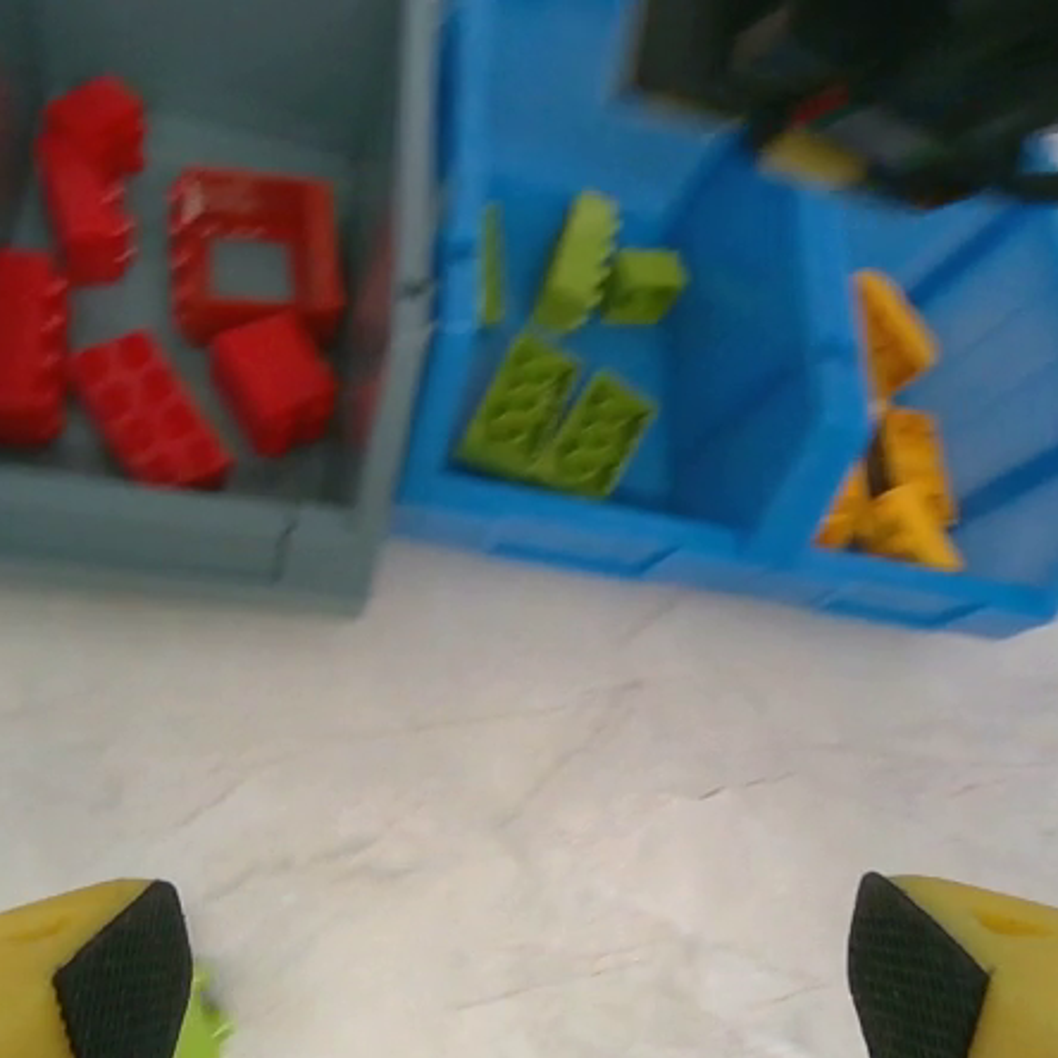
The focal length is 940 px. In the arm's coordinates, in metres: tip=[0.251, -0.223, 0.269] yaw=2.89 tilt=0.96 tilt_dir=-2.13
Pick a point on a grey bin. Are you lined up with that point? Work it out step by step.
Grey bin: at (256, 84)
Spot straight below the gripper: (217, 988)
Error right in the image ≈ -0.033 m (measured in the arm's xy plane; from this camera angle, the point appears right of the landing spot)
Error up in the image ≈ 0.355 m
Image right, in the arm's axes = (cos(yaw), sin(yaw)) = (cos(2.89), sin(2.89)) = (-0.969, 0.249)
Image up, in the arm's axes = (-sin(yaw), cos(yaw)) = (-0.249, -0.969)
Move = error right · image right + error up · image up = -0.033 · (-0.969, 0.249) + 0.355 · (-0.249, -0.969) = (-0.056, -0.352) m
Target = tip + move = (0.251, -0.223) + (-0.056, -0.352) = (0.195, -0.575) m
Distance to move = √((-0.056)² + (-0.352)²) = 0.356 m
Lined up (within 0.02 m)? 0.356 ≥ 0.02, so no
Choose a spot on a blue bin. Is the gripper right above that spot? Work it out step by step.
Blue bin: at (754, 375)
Spot straight below the gripper: (217, 988)
Error right in the image ≈ 0.174 m
Error up in the image ≈ 0.227 m
Image right, in the arm's axes = (cos(yaw), sin(yaw)) = (cos(2.89), sin(2.89)) = (-0.969, 0.249)
Image up, in the arm's axes = (-sin(yaw), cos(yaw)) = (-0.249, -0.969)
Move = error right · image right + error up · image up = 0.174 · (-0.969, 0.249) + 0.227 · (-0.249, -0.969) = (-0.225, -0.177) m
Target = tip + move = (0.251, -0.223) + (-0.225, -0.177) = (0.026, -0.400) m
Distance to move = √((-0.225)² + (-0.177)²) = 0.286 m
Lined up (within 0.02 m)? 0.286 ≥ 0.02, so no
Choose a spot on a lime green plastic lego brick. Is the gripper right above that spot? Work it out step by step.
Lime green plastic lego brick: at (584, 249)
Spot straight below the gripper: (217, 988)
Error right in the image ≈ 0.119 m
Error up in the image ≈ 0.311 m
Image right, in the arm's axes = (cos(yaw), sin(yaw)) = (cos(2.89), sin(2.89)) = (-0.969, 0.249)
Image up, in the arm's axes = (-sin(yaw), cos(yaw)) = (-0.249, -0.969)
Move = error right · image right + error up · image up = 0.119 · (-0.969, 0.249) + 0.311 · (-0.249, -0.969) = (-0.193, -0.272) m
Target = tip + move = (0.251, -0.223) + (-0.193, -0.272) = (0.058, -0.495) m
Distance to move = √((-0.193)² + (-0.272)²) = 0.334 m
Lined up (within 0.02 m)? 0.334 ≥ 0.02, so no
